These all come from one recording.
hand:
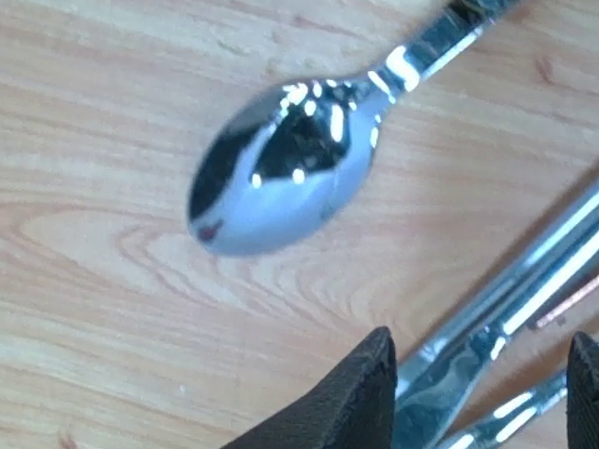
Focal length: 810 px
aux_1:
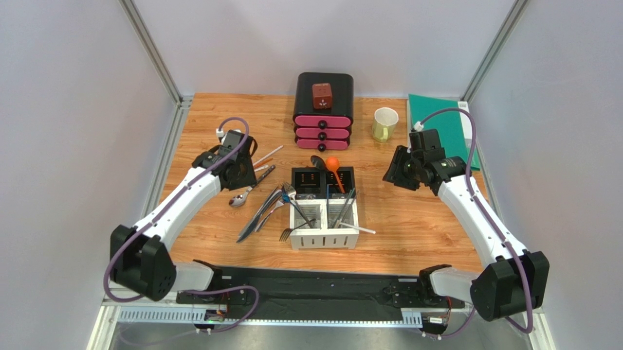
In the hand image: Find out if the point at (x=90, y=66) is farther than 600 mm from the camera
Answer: No.
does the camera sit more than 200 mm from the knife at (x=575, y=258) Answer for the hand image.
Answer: Yes.
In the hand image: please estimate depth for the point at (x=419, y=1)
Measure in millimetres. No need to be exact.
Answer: 247 mm.
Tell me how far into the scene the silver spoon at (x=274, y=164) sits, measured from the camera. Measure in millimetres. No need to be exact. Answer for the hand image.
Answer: 239 mm.
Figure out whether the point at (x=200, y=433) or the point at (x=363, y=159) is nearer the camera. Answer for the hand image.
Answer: The point at (x=363, y=159).
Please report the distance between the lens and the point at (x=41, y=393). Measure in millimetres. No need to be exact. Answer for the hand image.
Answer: 302 mm.
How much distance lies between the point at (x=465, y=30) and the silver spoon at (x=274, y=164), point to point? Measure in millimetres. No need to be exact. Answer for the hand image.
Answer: 69 mm.
